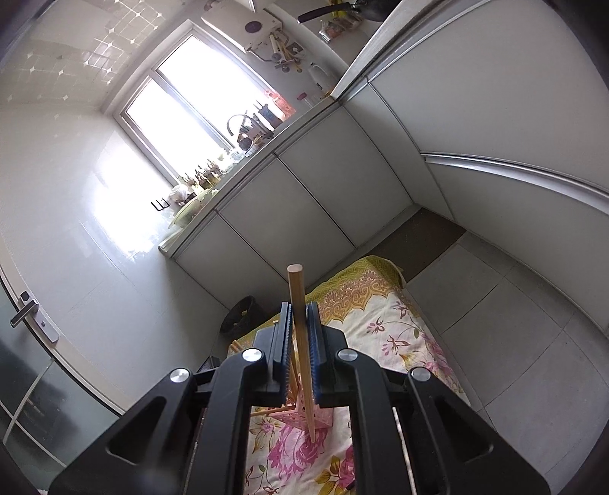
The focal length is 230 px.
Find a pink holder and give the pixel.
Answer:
(301, 413)

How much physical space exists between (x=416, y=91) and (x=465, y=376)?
2.457 ft

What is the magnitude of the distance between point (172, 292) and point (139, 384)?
21.42 inches

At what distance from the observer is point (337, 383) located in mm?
70

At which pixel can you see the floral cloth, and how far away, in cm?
(385, 324), 44.0 cm

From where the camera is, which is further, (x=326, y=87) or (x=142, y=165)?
(x=142, y=165)

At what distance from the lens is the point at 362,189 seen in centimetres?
109.9

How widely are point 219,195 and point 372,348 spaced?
3.165 feet

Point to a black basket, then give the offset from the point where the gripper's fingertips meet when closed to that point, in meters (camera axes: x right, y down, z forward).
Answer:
[244,316], offset (-0.261, 0.262, 0.917)

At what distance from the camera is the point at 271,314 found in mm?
1356

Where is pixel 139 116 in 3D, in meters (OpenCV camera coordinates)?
(-1.402, -1.188, 1.438)

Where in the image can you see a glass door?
(31, 362)

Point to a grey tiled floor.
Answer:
[514,324]

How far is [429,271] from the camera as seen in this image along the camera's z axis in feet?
2.770

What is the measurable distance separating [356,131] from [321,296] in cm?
78.9

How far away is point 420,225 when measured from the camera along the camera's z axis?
1.097 meters

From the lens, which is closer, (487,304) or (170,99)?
(487,304)

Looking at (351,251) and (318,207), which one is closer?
(318,207)

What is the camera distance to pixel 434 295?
2.442 ft

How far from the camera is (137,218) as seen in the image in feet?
3.679

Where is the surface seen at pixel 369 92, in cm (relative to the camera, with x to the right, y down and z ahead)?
(23.2, -53.4, 62.6)

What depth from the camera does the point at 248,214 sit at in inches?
44.26
